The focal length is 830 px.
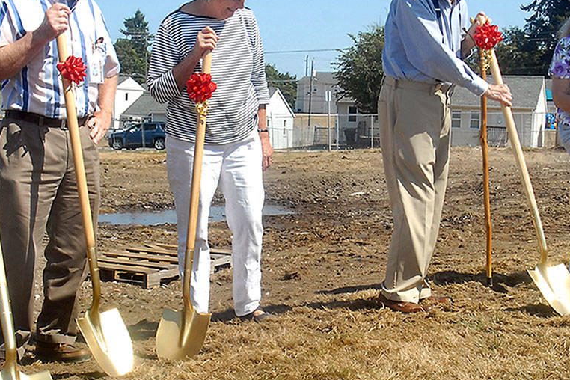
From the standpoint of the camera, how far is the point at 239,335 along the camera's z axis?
466 cm

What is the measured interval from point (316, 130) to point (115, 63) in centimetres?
4452

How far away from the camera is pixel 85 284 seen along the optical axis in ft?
21.2

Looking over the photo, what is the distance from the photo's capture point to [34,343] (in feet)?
15.3

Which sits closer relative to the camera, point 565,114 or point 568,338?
point 568,338

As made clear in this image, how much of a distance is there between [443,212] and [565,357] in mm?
7486

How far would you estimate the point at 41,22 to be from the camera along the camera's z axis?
13.2 ft

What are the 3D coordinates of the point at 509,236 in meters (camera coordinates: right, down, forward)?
(2.25, 0.46, 8.53)

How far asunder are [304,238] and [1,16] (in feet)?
18.2

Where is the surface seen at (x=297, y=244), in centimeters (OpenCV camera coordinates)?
(12, 57, 866)

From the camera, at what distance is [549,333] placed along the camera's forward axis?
15.0 feet

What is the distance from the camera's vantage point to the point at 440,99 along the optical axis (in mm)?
5127

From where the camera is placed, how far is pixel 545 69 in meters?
78.4

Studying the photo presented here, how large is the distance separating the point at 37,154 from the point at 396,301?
2.32 m

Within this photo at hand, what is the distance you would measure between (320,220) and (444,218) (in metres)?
1.67

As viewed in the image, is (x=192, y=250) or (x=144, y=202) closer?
(x=192, y=250)

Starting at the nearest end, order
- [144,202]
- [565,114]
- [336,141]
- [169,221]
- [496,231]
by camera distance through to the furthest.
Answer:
[565,114]
[496,231]
[169,221]
[144,202]
[336,141]

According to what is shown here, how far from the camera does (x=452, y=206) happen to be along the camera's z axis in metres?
12.3

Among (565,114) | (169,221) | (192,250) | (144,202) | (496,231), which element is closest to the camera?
(192,250)

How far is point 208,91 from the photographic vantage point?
4245 mm

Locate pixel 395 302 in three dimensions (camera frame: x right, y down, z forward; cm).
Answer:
(67, 68, 513)

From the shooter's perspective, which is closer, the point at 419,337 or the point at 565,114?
the point at 419,337

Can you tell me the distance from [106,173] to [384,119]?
16.9m
